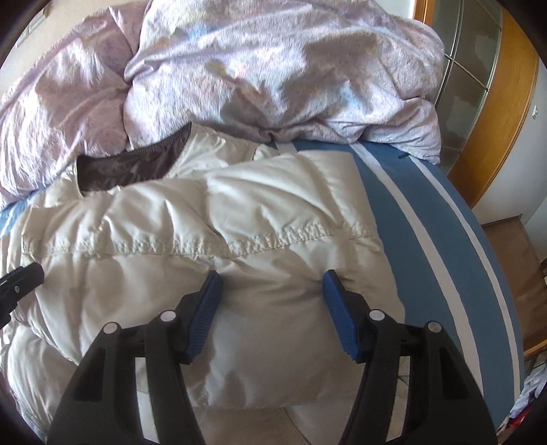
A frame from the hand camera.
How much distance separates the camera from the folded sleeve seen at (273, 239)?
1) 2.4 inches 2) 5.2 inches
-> 2)
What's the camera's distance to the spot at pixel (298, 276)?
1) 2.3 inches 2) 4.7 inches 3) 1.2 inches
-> 2)
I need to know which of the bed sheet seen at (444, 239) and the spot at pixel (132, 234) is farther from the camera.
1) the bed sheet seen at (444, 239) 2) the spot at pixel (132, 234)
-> 1)
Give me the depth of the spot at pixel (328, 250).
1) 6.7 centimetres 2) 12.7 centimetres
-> 2)
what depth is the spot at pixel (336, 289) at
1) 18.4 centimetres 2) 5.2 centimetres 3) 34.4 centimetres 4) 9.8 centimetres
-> 4)
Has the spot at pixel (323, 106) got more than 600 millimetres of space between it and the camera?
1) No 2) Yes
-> 1)
